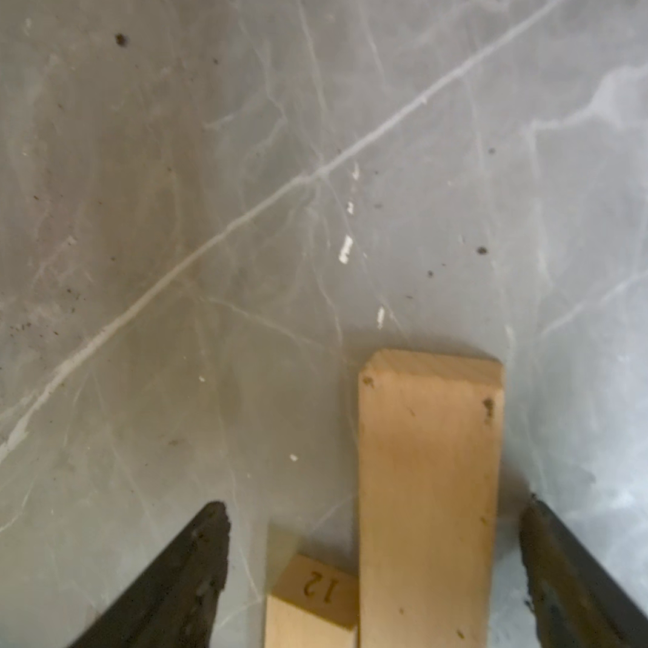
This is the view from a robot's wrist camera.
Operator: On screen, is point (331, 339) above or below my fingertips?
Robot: Above
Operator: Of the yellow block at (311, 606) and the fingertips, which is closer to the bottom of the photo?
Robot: The yellow block at (311, 606)
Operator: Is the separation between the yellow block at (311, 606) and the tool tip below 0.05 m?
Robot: Yes
